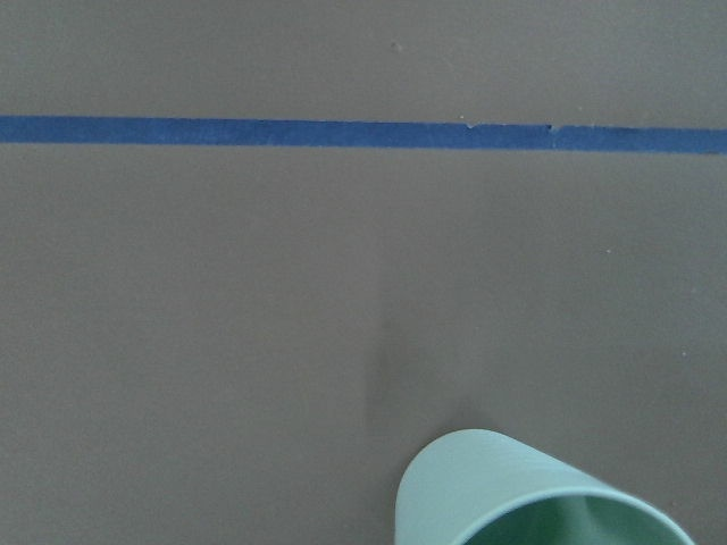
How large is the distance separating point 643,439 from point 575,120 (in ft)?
0.41

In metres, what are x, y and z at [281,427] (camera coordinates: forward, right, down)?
(0.193, -0.030, 0.055)

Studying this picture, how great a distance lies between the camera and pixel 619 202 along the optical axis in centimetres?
20.1

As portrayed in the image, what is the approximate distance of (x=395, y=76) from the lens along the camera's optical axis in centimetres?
19.6

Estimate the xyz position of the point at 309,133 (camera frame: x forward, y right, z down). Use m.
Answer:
(0.193, -0.020, -0.052)

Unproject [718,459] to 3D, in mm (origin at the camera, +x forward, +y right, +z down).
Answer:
(204, 138, 71)

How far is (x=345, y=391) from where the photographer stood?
0.19 m

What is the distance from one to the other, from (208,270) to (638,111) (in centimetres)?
17.3

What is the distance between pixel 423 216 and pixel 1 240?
0.15 m

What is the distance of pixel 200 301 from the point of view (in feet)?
0.63

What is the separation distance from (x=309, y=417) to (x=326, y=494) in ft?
0.10

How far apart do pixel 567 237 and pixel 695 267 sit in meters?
0.05

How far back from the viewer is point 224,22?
0.19 meters

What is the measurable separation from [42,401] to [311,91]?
147 mm

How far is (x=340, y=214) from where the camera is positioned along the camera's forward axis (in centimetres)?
19.4

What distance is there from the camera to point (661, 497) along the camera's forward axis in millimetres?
202

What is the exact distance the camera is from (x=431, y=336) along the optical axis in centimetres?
19.6

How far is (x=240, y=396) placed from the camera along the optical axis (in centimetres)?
19.2
